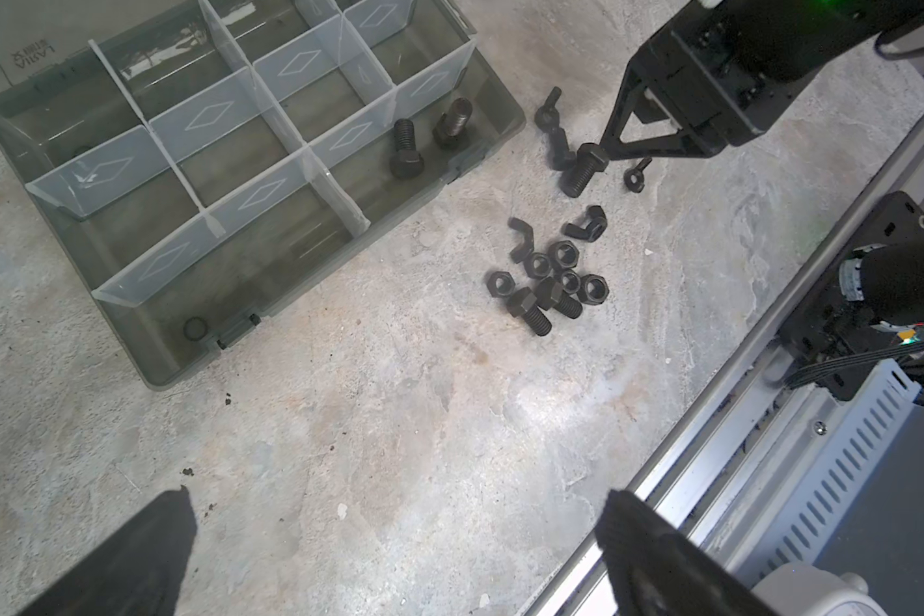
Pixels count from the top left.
Question: Could you estimate how far the translucent divider at pixel (377, 15) is from the fingertips of the gripper in inches? Return JSON.
Answer: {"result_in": 12.6}

Question: Could you estimate how far the screw at pixel (585, 157) is from the fingertips of the gripper in inches? Return JSON.
Answer: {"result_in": 12.8}

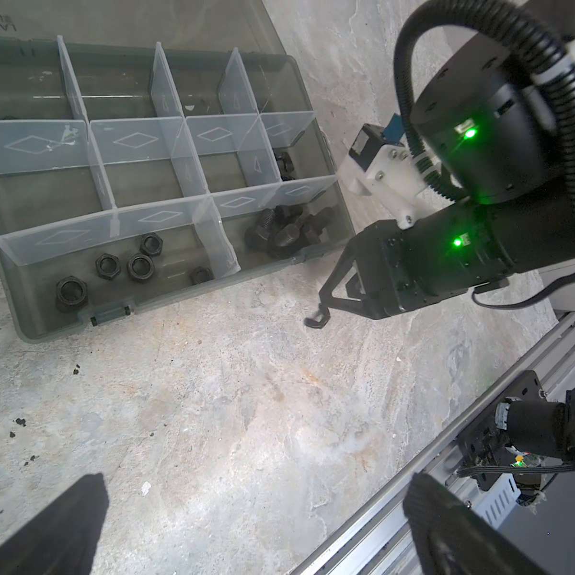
Question: Could you estimate how far the lid is from the fingertips of the gripper in inches? Return JSON.
Answer: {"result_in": 17.2}

Question: Could you estimate how far the hex nut at pixel (107, 262) is from the fingertips of the gripper in inches? Return JSON.
Answer: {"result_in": 8.9}

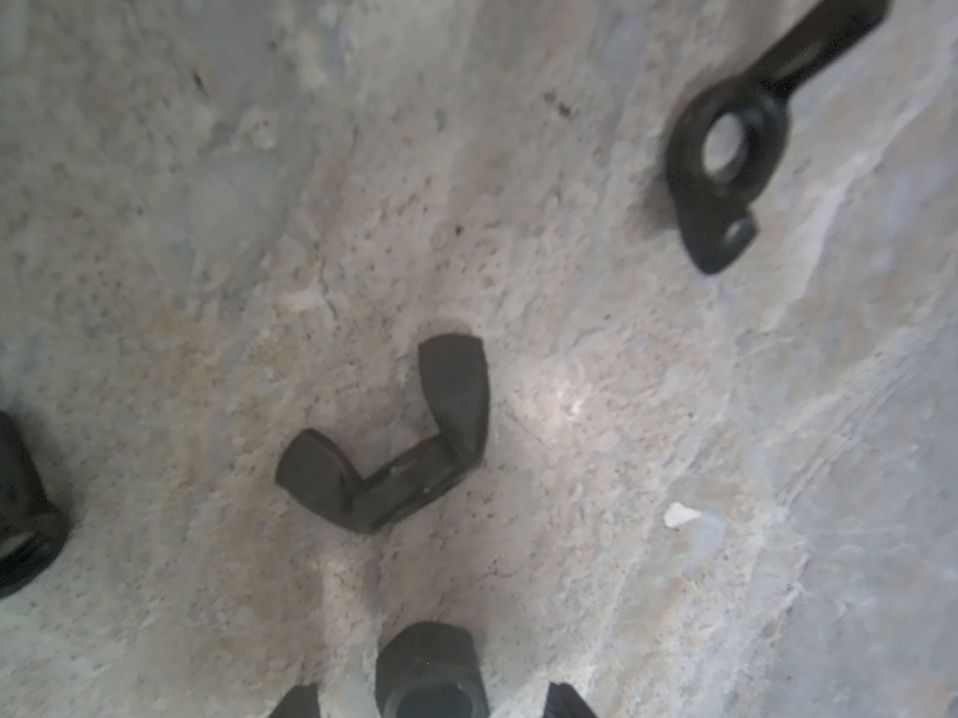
Question: Could you estimate how far the hex nut is from the fingertips of the gripper in inches? Return JSON.
Answer: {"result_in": 0.3}

